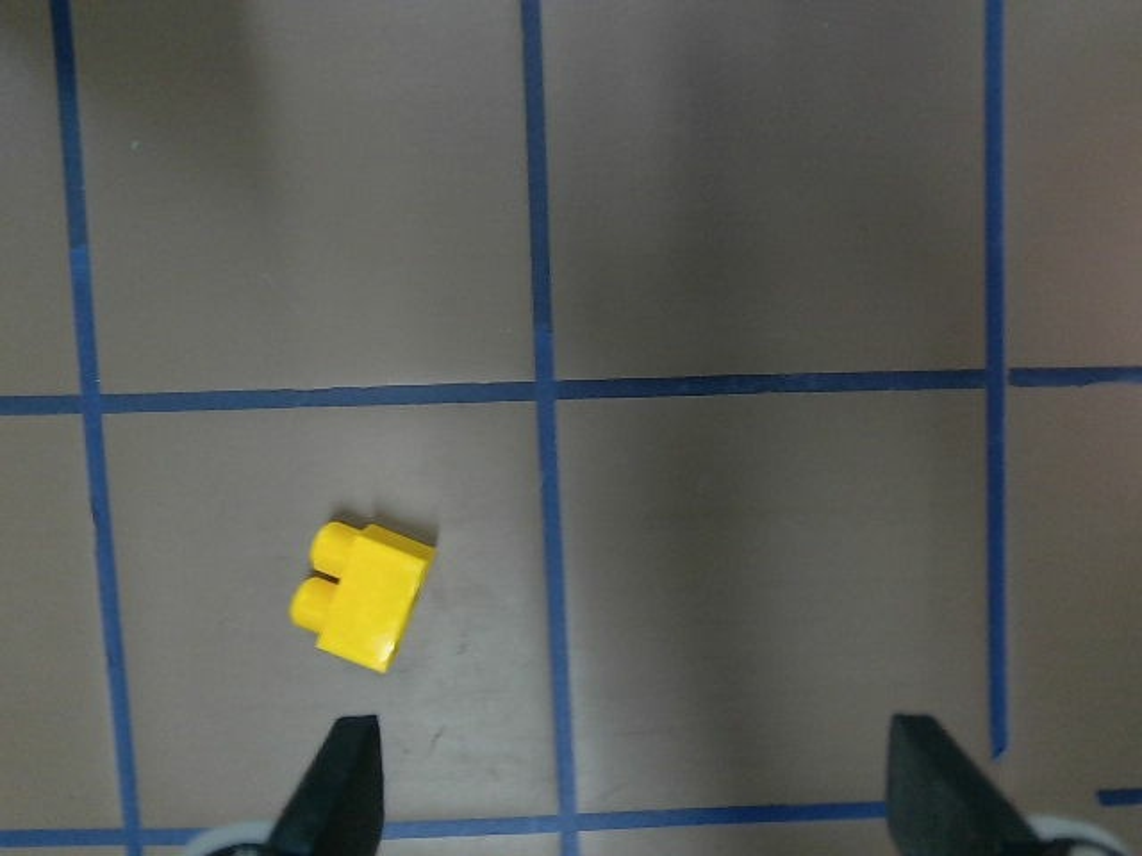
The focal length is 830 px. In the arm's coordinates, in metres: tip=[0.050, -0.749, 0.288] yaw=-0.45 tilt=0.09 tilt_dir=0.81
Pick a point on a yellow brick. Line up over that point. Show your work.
Yellow brick: at (364, 594)
Where the gripper would land: (589, 526)
Error right in the image ~ -0.114 m
Error up in the image ~ -0.028 m
Image right, in the arm's axes = (cos(yaw), sin(yaw)) = (cos(-0.45), sin(-0.45)) = (0.900, -0.435)
Image up, in the arm's axes = (-sin(yaw), cos(yaw)) = (0.435, 0.900)
Move = error right * image right + error up * image up = -0.114 * (0.900, -0.435) + (-0.028) * (0.435, 0.900) = (-0.115, 0.024) m
Goal = tip + move = (0.050, -0.749) + (-0.115, 0.024) = (-0.065, -0.725) m
Length of the move = sqrt((-0.115)**2 + 0.024**2) = 0.117 m
Lined up already (within 0.02 m)? 0.117 >= 0.02, so no
